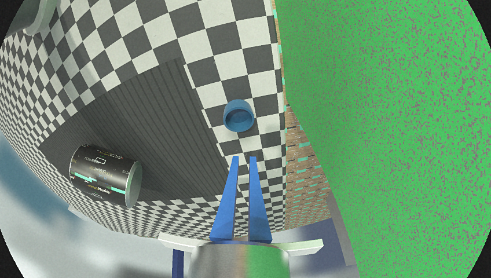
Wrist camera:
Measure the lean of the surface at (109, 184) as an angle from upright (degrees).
approx. 41 deg
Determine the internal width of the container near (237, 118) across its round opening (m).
approx. 0.03 m
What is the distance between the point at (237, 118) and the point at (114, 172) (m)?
approx. 0.18 m
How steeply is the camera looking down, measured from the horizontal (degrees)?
approx. 47 deg
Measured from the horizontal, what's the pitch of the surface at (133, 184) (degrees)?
approx. 90 deg
